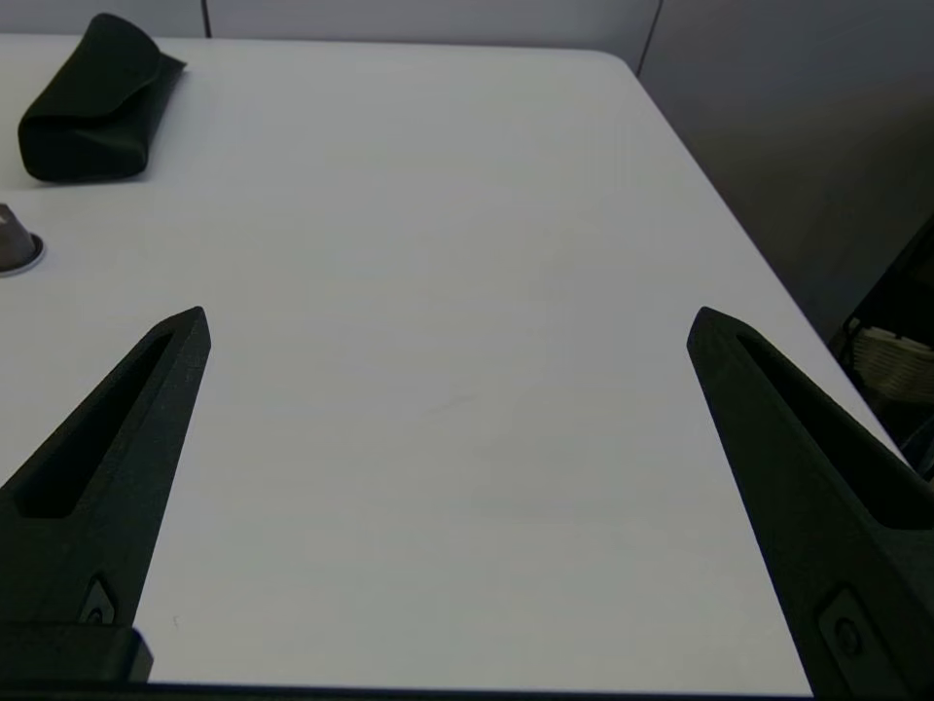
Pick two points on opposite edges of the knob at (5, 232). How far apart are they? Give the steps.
Physical span ≈ 3.5 cm
Edges: (0, 202), (12, 272)
Span in pixels = √((12 - 0)² + (272 - 202)²) = 71 px
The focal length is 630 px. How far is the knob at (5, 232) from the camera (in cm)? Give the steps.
Depth = focal length · physical span / span in pixels = 630 · 3.5 / 71 = 31.1 cm
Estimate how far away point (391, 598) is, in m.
0.214
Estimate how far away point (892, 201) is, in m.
0.735
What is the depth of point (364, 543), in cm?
22.8
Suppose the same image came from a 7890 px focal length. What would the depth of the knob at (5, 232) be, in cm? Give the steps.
Depth = focal length · physical span / span in pixels = 7890 · 3.5 / 71 = 388.9 cm
